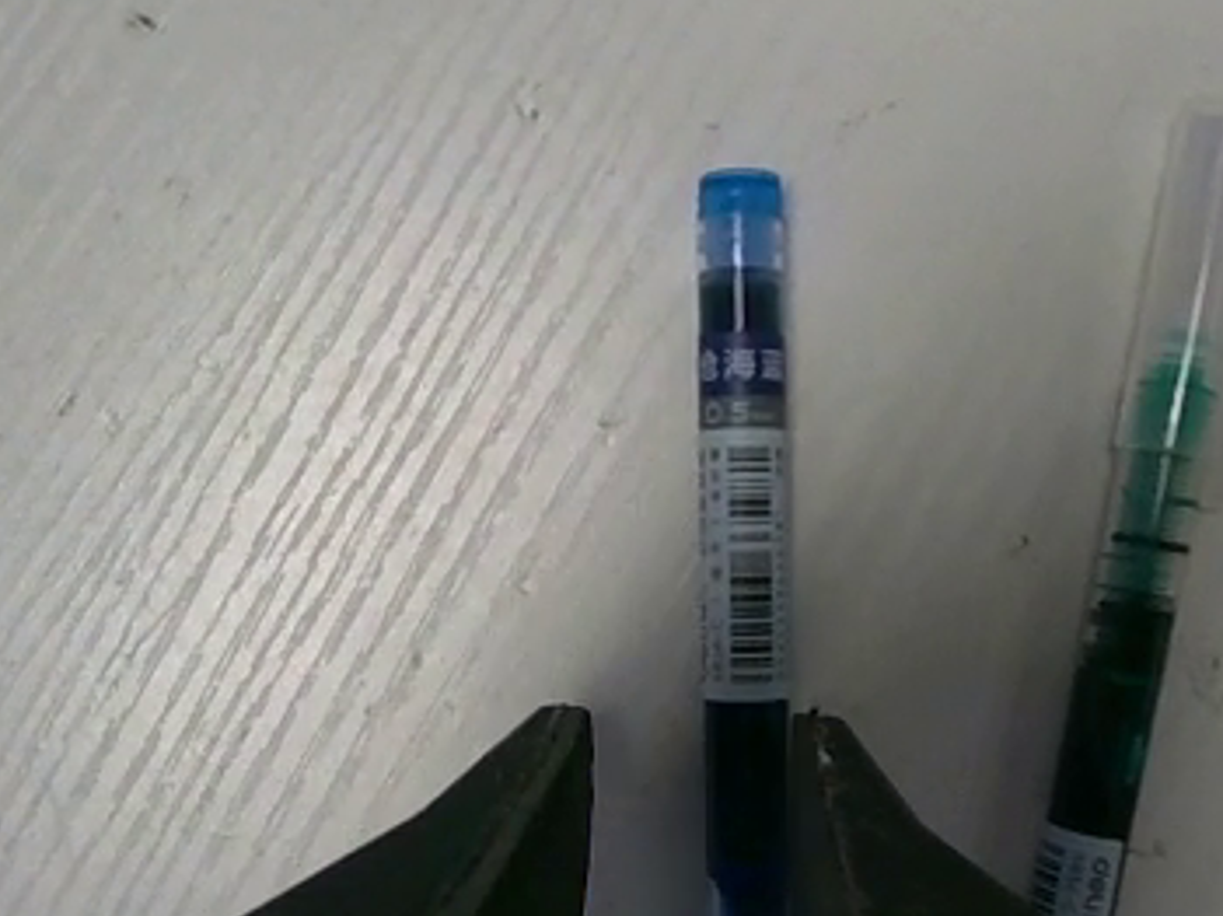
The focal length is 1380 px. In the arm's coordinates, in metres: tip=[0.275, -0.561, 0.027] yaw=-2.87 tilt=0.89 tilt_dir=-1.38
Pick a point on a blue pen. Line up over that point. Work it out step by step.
Blue pen: pixel (746, 540)
Where the gripper would land: (681, 733)
Gap right in the image ≈ 0.007 m
Gap up in the image ≈ 0.022 m
Image right, in the arm's axes = (cos(yaw), sin(yaw)) = (cos(-2.87), sin(-2.87)) = (-0.963, -0.268)
Image up, in the arm's axes = (-sin(yaw), cos(yaw)) = (0.268, -0.963)
Move = gap right × image right + gap up × image up = 0.007 × (-0.963, -0.268) + 0.022 × (0.268, -0.963) = (-0.001, -0.023) m
Target = tip + move = (0.275, -0.561) + (-0.001, -0.023) = (0.274, -0.584) m
Length of the move = √((-0.001)² + (-0.023)²) = 0.023 m
Lined up before the move (within 0.02 m)? 0.023 ≥ 0.02, so no
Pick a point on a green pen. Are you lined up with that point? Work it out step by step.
Green pen: pixel (1147, 575)
Where the gripper would land: (681, 733)
Gap right in the image ≈ 0.052 m
Gap up in the image ≈ 0.019 m
Image right, in the arm's axes = (cos(yaw), sin(yaw)) = (cos(-2.87), sin(-2.87)) = (-0.963, -0.268)
Image up, in the arm's axes = (-sin(yaw), cos(yaw)) = (0.268, -0.963)
Move = gap right × image right + gap up × image up = 0.052 × (-0.963, -0.268) + 0.019 × (0.268, -0.963) = (-0.045, -0.032) m
Target = tip + move = (0.275, -0.561) + (-0.045, -0.032) = (0.230, -0.593) m
Length of the move = √((-0.045)² + (-0.032)²) = 0.055 m
Lined up (within 0.02 m)? 0.055 ≥ 0.02, so no
